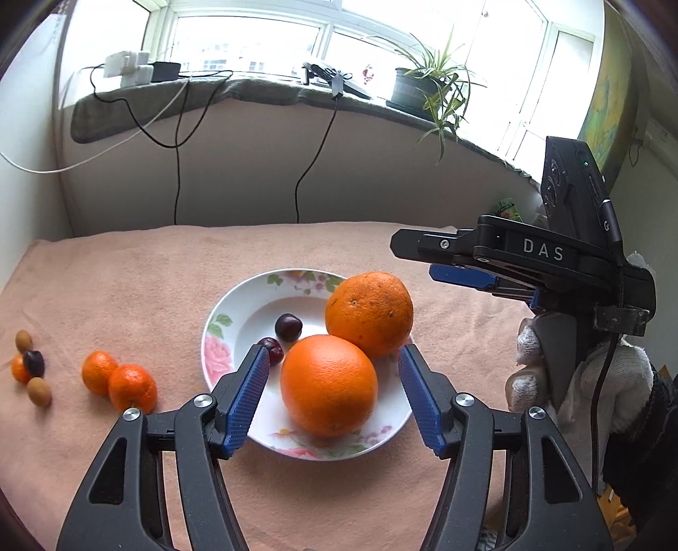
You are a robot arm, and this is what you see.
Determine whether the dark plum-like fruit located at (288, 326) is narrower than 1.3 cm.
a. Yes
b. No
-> b.
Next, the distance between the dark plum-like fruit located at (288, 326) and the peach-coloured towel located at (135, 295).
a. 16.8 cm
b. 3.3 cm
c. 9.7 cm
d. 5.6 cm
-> a.
